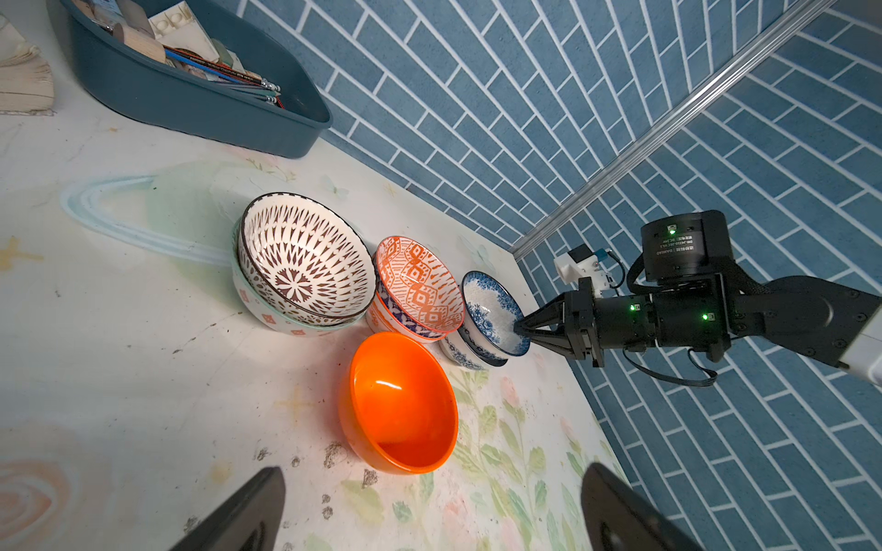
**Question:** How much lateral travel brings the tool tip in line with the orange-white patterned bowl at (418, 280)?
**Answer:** Roughly 1.6 centimetres left.

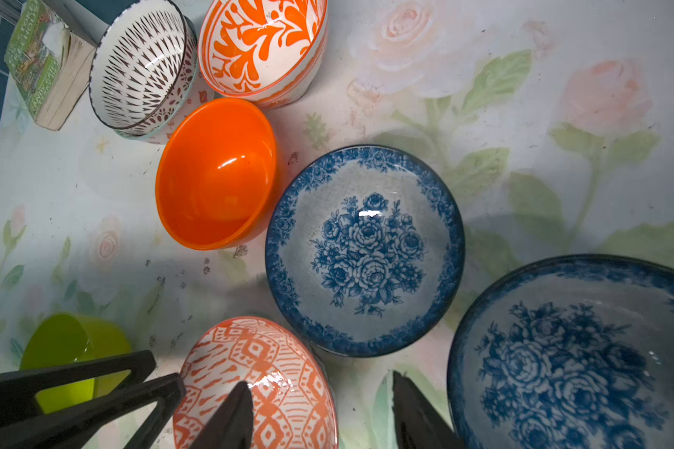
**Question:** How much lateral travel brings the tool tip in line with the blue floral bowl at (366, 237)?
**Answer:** Roughly 3.5 centimetres right.

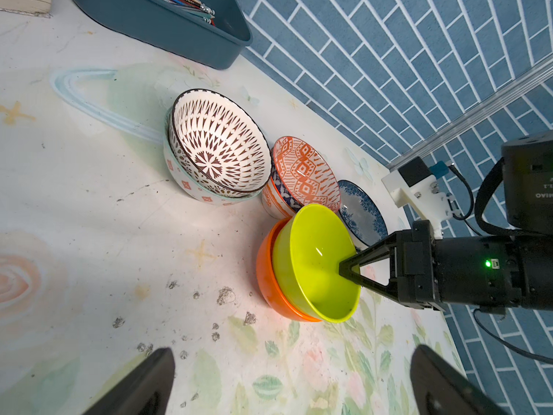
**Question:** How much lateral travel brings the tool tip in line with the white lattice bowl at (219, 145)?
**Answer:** Roughly 8.8 centimetres left.

